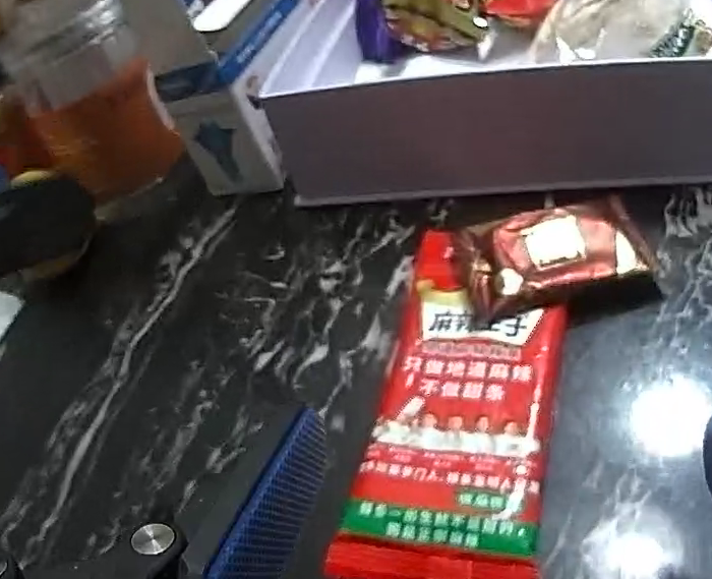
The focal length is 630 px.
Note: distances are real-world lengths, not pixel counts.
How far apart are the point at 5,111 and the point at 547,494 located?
0.32m

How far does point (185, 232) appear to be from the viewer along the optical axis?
0.30 metres

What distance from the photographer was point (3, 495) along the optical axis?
0.747 feet

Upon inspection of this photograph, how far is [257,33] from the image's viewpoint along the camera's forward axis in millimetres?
268

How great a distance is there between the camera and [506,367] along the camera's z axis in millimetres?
186

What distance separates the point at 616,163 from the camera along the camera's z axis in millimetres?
224

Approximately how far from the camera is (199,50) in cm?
24.3

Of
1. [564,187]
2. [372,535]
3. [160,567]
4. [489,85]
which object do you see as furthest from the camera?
[564,187]

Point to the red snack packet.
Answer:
[458,421]

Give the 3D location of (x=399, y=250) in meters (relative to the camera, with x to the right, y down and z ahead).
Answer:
(0.017, -0.015, 0.247)

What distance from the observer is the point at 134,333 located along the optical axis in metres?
0.26

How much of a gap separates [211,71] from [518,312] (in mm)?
160

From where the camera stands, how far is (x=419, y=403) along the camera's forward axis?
18.7 centimetres

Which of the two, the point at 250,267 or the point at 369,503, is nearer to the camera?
the point at 369,503

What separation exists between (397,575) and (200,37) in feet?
0.69

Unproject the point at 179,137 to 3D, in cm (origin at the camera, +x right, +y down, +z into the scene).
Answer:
(-9.5, -7.6, 31.4)

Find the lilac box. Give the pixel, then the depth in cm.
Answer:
(539,126), 22.1 cm

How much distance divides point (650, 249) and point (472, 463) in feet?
0.35

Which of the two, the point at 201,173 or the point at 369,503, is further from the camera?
the point at 201,173
